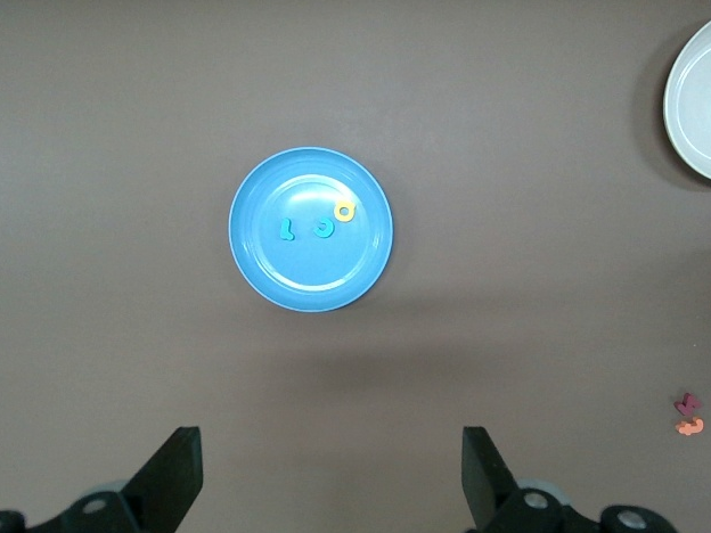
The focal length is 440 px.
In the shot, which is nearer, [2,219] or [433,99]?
[433,99]

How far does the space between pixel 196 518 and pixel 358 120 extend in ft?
1.91

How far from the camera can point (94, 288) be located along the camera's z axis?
1.896 feet

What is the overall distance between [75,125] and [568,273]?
2.104 feet

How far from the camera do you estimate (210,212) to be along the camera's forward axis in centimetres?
55.7

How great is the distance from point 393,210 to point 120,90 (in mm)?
367

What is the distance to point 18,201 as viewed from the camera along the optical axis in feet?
1.86

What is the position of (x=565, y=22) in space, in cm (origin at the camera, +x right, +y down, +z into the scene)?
(24.5, -28.5, 50.7)

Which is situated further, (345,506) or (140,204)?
(345,506)

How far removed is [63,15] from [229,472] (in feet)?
2.02

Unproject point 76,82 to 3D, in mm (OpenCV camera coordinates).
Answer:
(-343, -227, 545)

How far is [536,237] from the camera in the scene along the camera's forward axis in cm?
54.1

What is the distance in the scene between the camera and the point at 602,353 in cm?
55.6

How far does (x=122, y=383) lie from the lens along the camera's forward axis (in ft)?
1.95

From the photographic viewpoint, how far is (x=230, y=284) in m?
0.57

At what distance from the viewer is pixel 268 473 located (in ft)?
1.97

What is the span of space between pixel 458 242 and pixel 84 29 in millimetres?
523

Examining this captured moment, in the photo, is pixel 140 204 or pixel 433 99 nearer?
pixel 433 99

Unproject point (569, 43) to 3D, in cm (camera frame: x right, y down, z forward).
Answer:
(25.0, -26.1, 51.0)

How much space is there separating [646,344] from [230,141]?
0.58 meters

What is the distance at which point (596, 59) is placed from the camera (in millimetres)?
511
